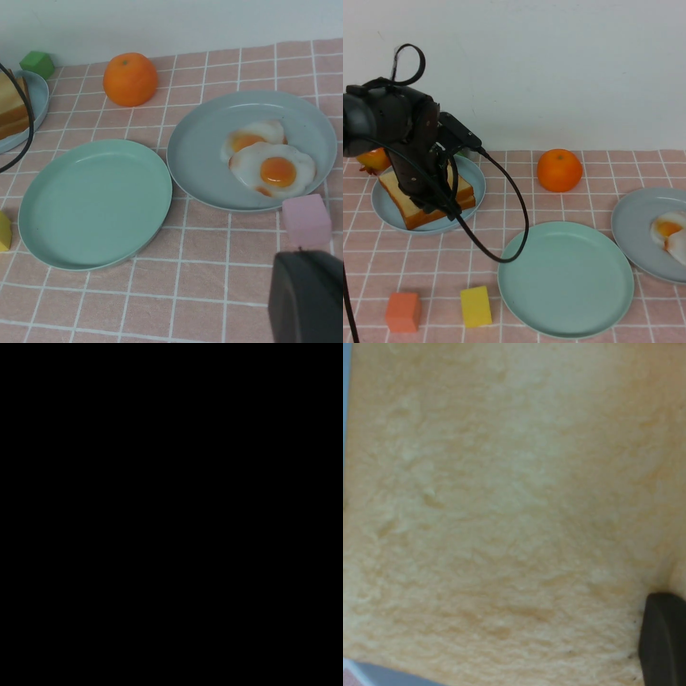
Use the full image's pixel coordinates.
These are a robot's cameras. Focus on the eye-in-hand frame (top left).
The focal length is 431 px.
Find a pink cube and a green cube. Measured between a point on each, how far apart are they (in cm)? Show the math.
Pink cube: at (307, 222), depth ≈ 39.8 cm
Green cube: at (38, 63), depth ≈ 69.3 cm
Offset across the image ≈ 38.3 cm
Depth offset = 69.3 - 39.8 = 29.5 cm
Total distance = √(offset across the image² + depth offset²) = √(38.3² + 29.5²) = 48.3 cm
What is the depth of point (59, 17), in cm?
65.2
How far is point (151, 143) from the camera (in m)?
0.562
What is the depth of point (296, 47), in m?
0.606
